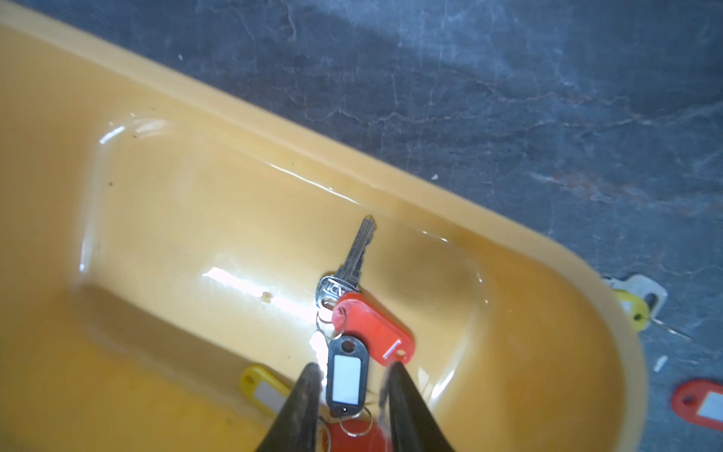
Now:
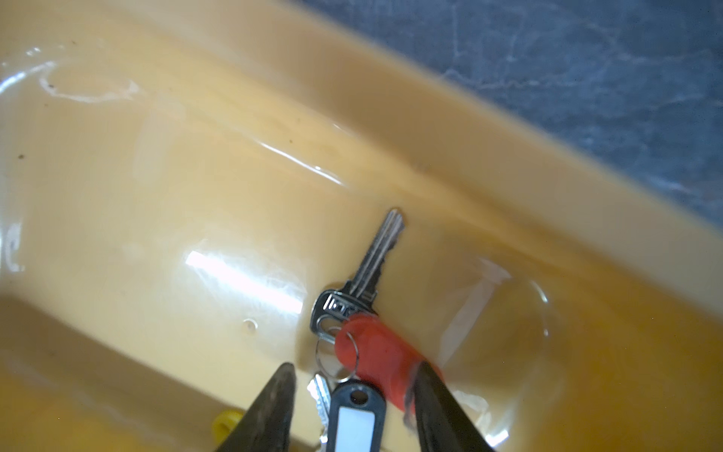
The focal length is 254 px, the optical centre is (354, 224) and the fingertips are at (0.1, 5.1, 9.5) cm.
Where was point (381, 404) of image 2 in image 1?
[365, 351]
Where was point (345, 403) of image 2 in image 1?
[338, 351]
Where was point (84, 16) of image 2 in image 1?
[160, 92]
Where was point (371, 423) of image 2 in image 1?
[359, 366]
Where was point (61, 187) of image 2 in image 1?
[136, 203]
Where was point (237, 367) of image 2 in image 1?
[258, 330]
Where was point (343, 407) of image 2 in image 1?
[337, 355]
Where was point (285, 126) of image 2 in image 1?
[288, 153]
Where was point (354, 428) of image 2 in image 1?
[346, 371]
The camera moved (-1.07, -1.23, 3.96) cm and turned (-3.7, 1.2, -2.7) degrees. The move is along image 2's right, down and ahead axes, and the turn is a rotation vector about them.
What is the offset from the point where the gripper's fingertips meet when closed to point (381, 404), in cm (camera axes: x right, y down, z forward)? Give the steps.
Match in image 1: (365, 351)
Lens distortion: small
With the camera's turn undone = (365, 351) rotated by (3.7, -1.2, 2.7) degrees = (354, 331)
Parallax in y = 331 - 404 = -73 px
Pixels from centre = 331 - 224 = 107 px
Depth = (focal length * move down - pixels from centre * move ahead) / parallax = (254 * (-1.23) - 107 * 3.96) / (-73) = (-312.42 - 423.72) / (-73) = -736.14 / (-73) = 10.1 cm
Right of the camera ≈ 1.1 cm
Down from the camera ≈ 6.7 cm
Offset = (right, down, depth) - fingertips = (1.1, 6.7, 10.1) - (0.1, 5.1, 9.5) = (1.0, 1.6, 0.6) cm
Is that point where the fingertips would close? maybe
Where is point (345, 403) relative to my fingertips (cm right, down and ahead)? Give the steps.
Match in image 1: (338, 351)
Lens distortion: small
With the camera's turn undone = (338, 351) rotated by (3.7, -1.2, 2.7) degrees = (328, 330)
Parallax in y = 330 - 403 = -73 px
Pixels from centre = 330 - 224 = 106 px
Depth = (focal length * move down - pixels from centre * move ahead) / parallax = (254 * (-1.23) - 106 * 3.96) / (-73) = (-312.42 - 419.76) / (-73) = -732.18 / (-73) = 10.0 cm
Right of the camera ≈ -0.4 cm
Down from the camera ≈ 6.6 cm
Offset = (right, down, depth) - fingertips = (-0.4, 6.6, 10.0) - (0.1, 5.1, 9.5) = (-0.5, 1.5, 0.5) cm
Is that point where the fingertips would close? maybe
